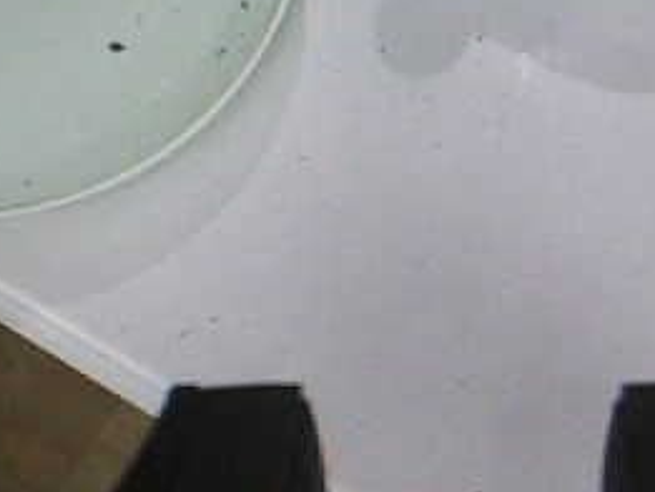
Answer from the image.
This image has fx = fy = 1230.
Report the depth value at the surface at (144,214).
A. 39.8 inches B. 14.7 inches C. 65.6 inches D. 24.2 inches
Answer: B.
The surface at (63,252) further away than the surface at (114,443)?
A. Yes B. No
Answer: B.
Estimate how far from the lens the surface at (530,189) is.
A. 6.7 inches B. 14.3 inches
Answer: B.
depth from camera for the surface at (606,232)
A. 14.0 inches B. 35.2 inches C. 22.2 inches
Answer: A.
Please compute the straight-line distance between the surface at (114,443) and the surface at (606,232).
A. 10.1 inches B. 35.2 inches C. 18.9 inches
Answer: B.
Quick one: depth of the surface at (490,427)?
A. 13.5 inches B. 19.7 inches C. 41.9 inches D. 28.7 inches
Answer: A.
